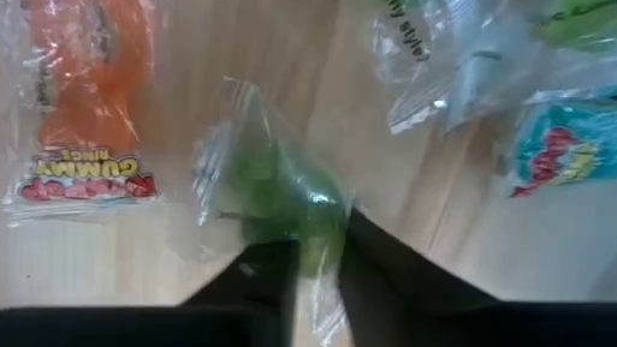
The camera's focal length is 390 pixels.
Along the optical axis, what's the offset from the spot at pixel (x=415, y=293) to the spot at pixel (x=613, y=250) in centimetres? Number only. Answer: 7.1
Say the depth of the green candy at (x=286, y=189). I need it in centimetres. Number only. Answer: 9.4
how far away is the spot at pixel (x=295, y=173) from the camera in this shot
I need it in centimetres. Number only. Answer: 9.4
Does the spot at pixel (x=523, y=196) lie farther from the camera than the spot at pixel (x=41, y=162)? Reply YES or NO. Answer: YES.
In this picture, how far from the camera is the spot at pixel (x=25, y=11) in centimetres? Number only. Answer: 7.6
